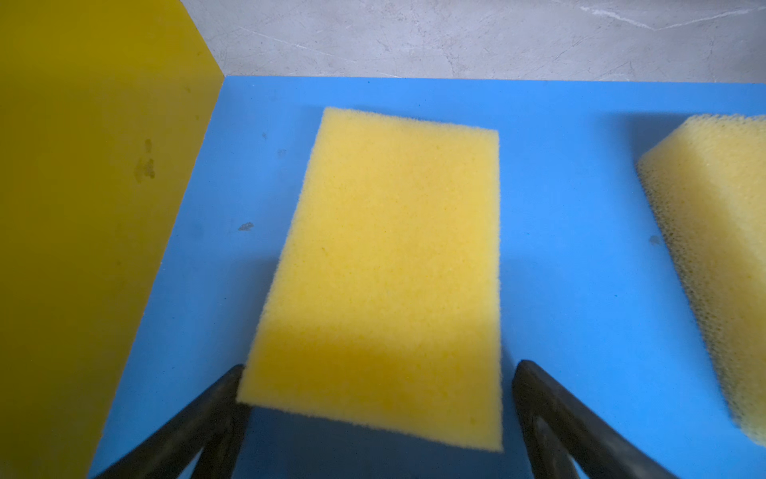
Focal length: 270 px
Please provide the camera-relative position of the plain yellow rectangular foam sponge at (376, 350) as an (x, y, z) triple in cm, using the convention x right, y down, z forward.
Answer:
[-0.2, 3.2, 7.5]
